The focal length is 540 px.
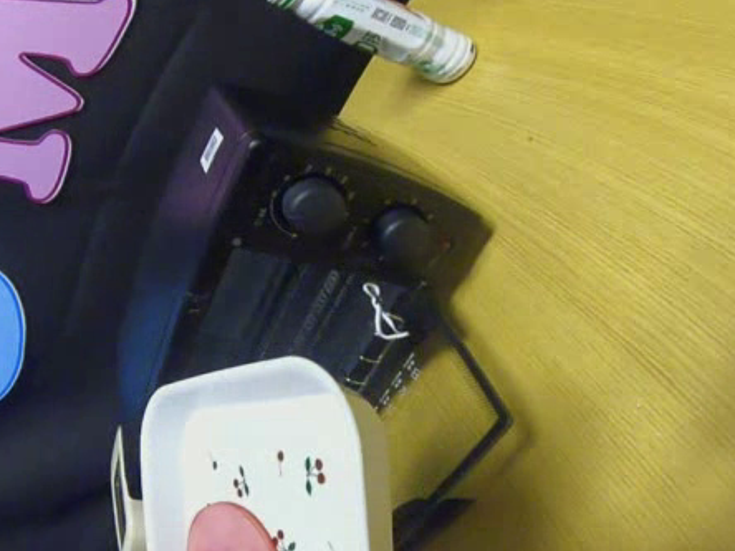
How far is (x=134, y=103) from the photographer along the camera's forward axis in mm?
701

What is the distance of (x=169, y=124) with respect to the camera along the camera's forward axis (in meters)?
0.733

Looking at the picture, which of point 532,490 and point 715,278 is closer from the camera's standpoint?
point 715,278

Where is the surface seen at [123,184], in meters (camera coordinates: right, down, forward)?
(-0.355, -0.173, 0.743)

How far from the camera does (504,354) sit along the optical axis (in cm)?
34.5

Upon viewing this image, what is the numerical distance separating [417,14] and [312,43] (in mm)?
368

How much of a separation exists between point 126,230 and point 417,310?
57.1cm

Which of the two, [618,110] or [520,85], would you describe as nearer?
[618,110]

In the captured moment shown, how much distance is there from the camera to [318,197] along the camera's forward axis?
0.985ft

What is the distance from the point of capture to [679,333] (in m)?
0.249

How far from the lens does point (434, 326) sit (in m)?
0.390

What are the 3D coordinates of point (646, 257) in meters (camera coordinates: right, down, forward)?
(0.156, -0.020, 0.281)

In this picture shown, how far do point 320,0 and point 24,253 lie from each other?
0.610 m

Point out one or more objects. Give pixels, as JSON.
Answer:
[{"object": "black oven", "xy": [307, 267]}, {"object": "white plate", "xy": [272, 450]}]

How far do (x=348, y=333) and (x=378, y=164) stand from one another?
0.143m

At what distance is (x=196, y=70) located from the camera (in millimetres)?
712

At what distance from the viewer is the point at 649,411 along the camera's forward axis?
0.810ft

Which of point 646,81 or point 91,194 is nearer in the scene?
point 646,81
